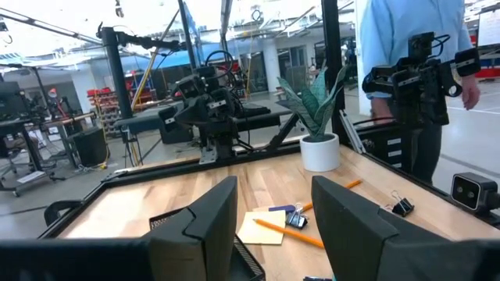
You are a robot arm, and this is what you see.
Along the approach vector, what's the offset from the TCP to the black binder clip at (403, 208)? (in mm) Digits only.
242
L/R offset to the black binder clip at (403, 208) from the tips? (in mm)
228 to the right
